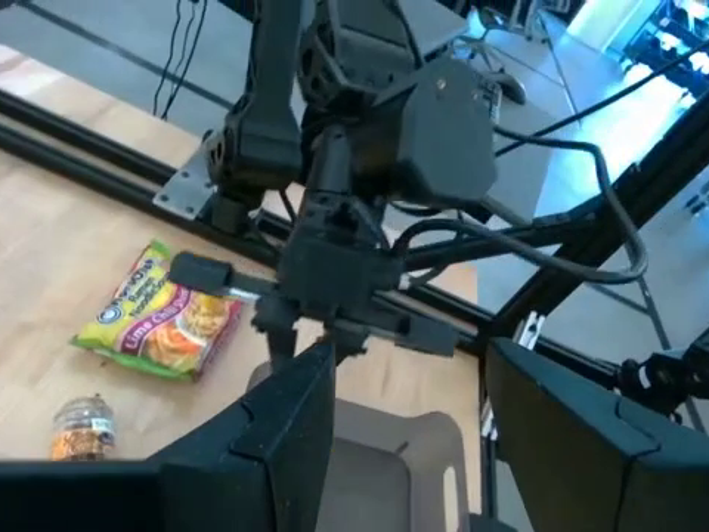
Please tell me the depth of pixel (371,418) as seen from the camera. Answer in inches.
17.5 in.
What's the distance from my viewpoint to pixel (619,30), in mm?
I'd estimate 4632 mm.
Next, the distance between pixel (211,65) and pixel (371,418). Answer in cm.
It's about 257.0 cm.
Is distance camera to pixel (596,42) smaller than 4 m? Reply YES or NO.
NO
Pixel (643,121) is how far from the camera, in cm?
Approximately 413.1 cm.
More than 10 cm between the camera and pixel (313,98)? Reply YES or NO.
YES
